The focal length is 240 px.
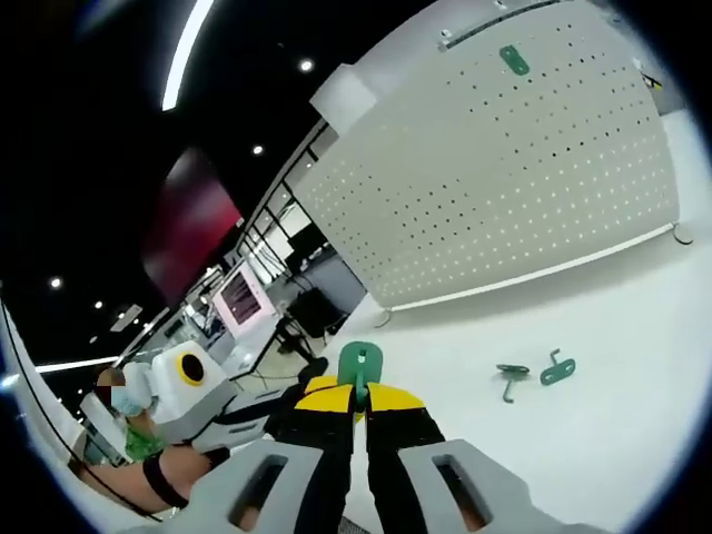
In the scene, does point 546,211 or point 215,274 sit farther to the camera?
point 215,274

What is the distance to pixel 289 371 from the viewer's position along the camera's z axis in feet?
8.47

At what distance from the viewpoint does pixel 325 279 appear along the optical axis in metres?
2.57

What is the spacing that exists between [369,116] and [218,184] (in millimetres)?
484

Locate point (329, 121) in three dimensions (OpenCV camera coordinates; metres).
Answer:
(-0.368, -1.896, 2.448)

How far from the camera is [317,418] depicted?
72mm

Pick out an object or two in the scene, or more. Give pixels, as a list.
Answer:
- white table [623,445]

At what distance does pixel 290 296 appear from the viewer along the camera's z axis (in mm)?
3020

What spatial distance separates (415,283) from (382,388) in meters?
0.40

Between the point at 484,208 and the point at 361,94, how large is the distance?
2.61 m

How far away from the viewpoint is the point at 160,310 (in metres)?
4.39

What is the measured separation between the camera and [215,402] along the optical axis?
13.8 cm

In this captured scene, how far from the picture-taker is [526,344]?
24.1 centimetres

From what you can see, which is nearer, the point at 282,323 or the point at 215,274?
the point at 282,323

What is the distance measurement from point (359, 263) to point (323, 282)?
83.22 inches

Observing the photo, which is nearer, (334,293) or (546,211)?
(546,211)

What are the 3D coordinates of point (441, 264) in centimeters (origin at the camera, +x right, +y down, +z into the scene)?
(15.0, -2.0, 41.7)

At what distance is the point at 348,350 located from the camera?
0.13 metres
